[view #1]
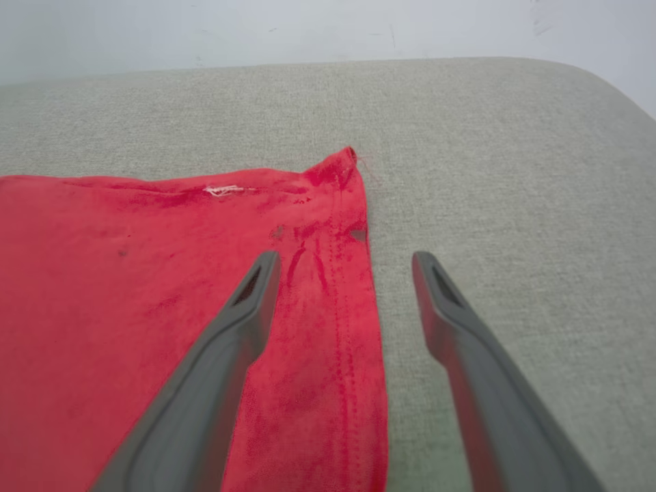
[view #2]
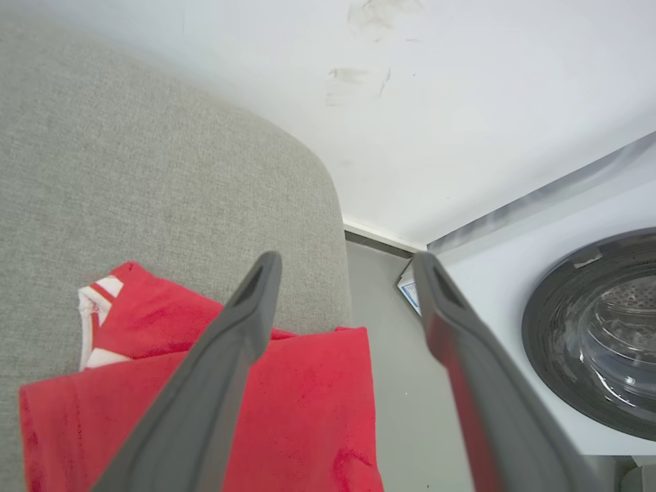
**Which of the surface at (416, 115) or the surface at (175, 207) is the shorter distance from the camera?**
the surface at (175, 207)

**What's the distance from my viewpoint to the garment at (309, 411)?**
221 mm

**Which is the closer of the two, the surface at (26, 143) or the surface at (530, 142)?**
the surface at (26, 143)

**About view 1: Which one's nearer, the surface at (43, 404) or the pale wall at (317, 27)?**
the surface at (43, 404)

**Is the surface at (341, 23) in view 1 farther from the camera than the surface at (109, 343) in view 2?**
yes

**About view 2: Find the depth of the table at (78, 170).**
211 mm

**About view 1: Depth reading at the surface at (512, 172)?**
201 mm

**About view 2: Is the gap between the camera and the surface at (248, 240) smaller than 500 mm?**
yes

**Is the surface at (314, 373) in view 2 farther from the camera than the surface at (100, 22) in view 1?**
no

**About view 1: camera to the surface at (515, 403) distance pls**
63 mm

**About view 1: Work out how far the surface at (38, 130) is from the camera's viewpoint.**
252 mm

